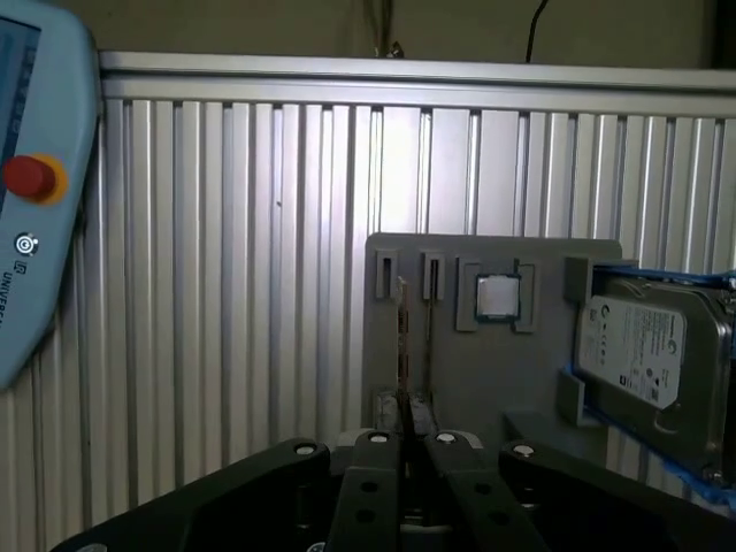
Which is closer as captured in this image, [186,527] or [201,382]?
[186,527]

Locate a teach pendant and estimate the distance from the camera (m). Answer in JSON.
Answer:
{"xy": [29, 194], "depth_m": 0.315}

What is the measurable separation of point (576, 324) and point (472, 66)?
0.718ft

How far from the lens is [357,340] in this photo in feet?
1.220

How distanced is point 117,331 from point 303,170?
0.201 metres

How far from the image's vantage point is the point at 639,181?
14.32 inches

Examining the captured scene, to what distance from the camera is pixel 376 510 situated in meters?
0.082

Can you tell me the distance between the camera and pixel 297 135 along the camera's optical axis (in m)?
0.360

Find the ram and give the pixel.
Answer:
(401, 345)

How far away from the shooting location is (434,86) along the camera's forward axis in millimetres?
359

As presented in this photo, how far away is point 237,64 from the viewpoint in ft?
1.156

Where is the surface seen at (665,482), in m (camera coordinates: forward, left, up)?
(0.385, -0.254, -0.172)

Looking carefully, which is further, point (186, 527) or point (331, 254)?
point (331, 254)

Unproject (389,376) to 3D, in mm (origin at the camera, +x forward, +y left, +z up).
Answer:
(367, -16, -77)

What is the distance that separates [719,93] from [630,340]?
0.231 m

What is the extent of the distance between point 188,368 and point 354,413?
0.143m

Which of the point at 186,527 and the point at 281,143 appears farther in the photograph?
the point at 281,143

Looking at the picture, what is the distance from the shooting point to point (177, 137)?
36.2 cm

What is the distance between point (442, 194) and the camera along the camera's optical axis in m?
0.363
